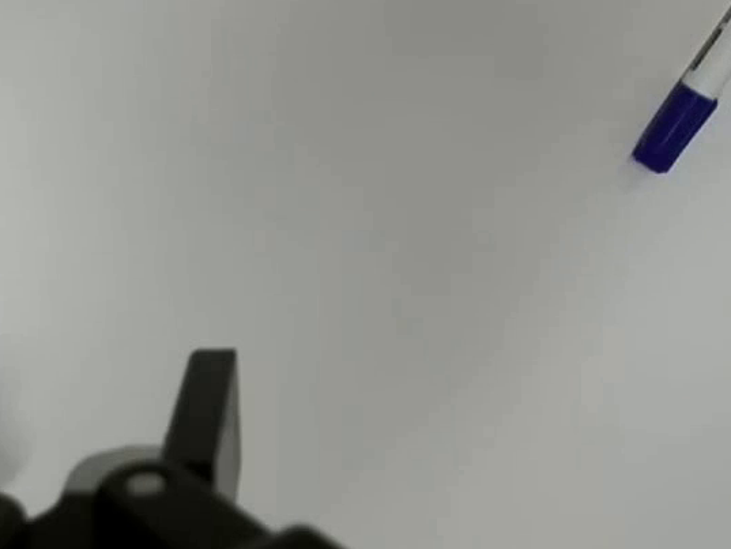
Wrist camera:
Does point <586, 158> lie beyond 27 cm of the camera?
yes
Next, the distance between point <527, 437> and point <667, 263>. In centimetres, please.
12 cm
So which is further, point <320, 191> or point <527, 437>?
point <527, 437>
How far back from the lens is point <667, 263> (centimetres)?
48 cm
